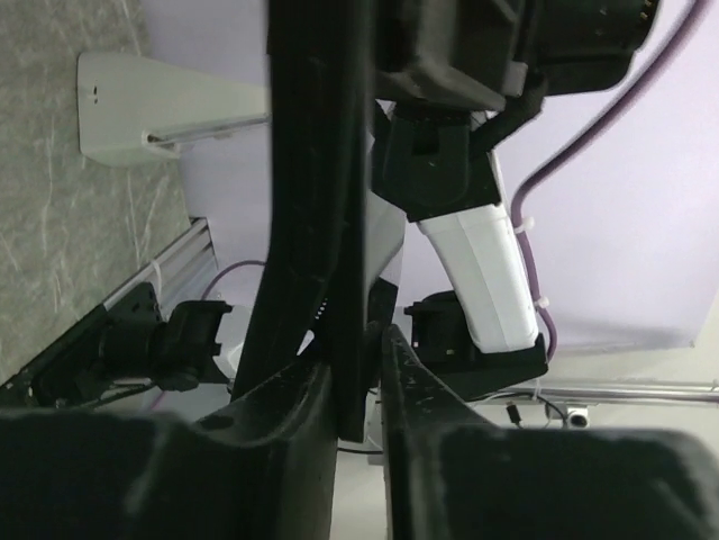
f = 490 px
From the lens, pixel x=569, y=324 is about 86.2 centimeters away.
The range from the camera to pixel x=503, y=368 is 40.6 centimeters.
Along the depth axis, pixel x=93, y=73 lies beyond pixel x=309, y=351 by 39.4 centimeters.
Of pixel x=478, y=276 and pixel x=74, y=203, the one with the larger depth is pixel x=74, y=203.
